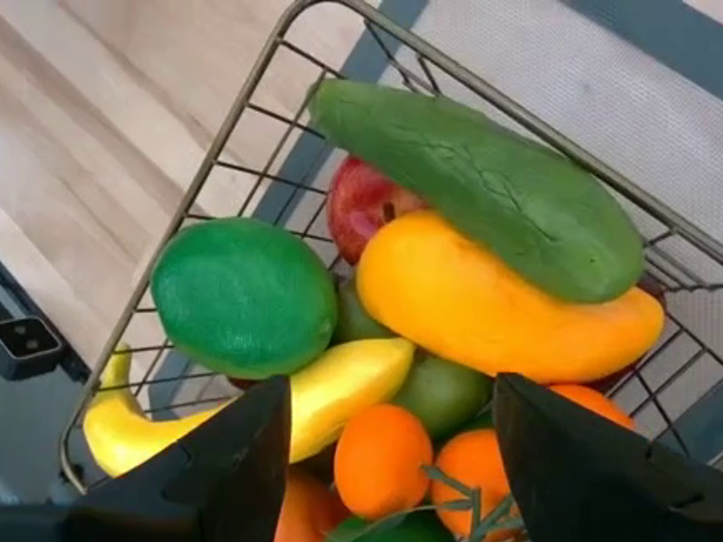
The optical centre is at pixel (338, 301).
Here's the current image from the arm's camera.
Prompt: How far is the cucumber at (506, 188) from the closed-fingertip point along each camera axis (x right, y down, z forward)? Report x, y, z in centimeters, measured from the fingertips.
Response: [4.2, -5.4, 6.0]

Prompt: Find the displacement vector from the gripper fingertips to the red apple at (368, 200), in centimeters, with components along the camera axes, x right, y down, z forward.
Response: [0.3, -6.7, 14.6]

